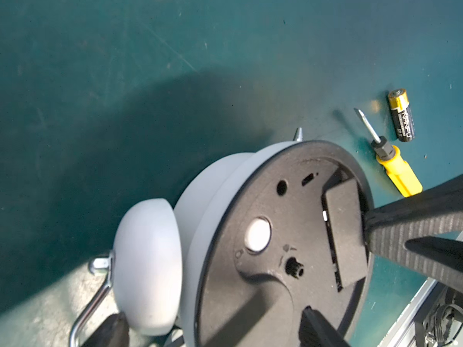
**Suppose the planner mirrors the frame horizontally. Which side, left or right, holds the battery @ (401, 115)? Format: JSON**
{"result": "left"}

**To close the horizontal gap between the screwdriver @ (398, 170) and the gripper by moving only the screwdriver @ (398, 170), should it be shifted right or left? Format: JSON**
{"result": "left"}

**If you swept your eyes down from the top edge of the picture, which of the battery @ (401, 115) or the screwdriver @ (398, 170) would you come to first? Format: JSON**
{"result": "the battery"}

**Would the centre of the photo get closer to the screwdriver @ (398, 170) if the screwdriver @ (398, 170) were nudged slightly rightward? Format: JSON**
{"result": "no"}

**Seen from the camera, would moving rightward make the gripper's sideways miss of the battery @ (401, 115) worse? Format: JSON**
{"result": "no"}

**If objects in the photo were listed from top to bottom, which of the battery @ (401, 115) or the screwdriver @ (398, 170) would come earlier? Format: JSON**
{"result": "the battery"}

